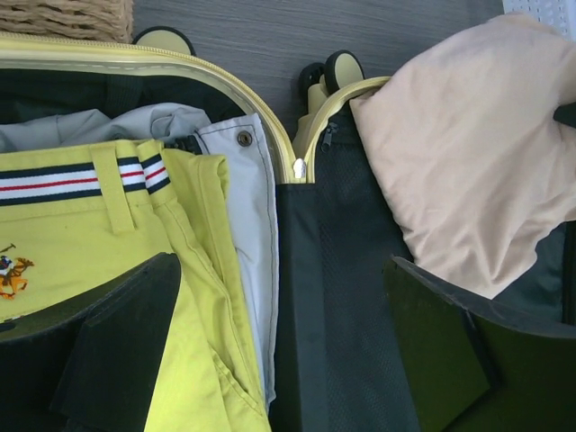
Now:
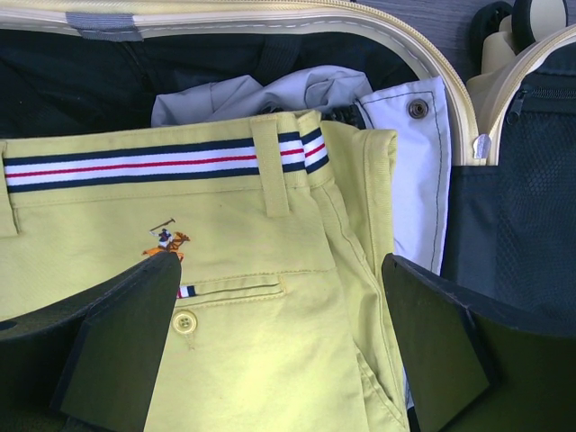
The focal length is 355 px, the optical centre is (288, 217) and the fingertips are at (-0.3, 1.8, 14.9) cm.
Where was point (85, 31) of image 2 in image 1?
out of view
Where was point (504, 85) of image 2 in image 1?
[314, 122]
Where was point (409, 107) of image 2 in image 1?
[237, 137]
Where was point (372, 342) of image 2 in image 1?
[225, 341]
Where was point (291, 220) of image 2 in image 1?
[137, 236]
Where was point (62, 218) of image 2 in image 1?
out of view
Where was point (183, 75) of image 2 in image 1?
[25, 107]
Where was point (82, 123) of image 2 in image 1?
out of view
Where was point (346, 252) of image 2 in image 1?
[193, 261]
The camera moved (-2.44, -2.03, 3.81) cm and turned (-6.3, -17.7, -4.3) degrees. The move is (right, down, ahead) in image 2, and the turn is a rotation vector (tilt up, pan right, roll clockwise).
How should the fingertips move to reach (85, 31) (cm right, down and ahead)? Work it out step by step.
Match in image 1: out of view, so can't triangulate
Estimated depth ≈ 18.7 cm
Right of the camera ≈ -10.9 cm
Down from the camera ≈ -10.0 cm
Offset = (right, down, depth) - fingertips = (-10.9, -10.0, 18.7) - (-0.3, 1.8, 14.9) = (-10.6, -11.8, 3.8) cm
Between the fingers? no
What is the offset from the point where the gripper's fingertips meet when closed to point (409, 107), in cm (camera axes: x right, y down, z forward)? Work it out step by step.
Match in image 1: (237, 137)
Lens distortion: small
Without the rotation = (237, 137) rotated by (6.3, 17.7, 4.3) degrees = (356, 94)
Shift in x = 356 - 409 = -53 px
Pixels from centre = 356 - 288 = 68 px
Depth = (focal length * move right - pixels from centre * move ahead) / shift = (355 * (-2.44) - 68 * 3.81) / (-53) = (-866.2 - 259.08) / (-53) = -1125.28 / (-53) = 21.2 cm
Right of the camera = (x - centre x) * depth / focal length = (409 - 288) * 21.2 / 355 = 7.2 cm
Down from the camera = (y - centre y) * depth / focal length = (107 - 217) * 21.2 / 355 = -6.6 cm
Offset = (right, down, depth) - fingertips = (7.2, -6.6, 21.2) - (-0.3, 1.8, 14.9) = (7.5, -8.4, 6.3) cm
Between the fingers? no
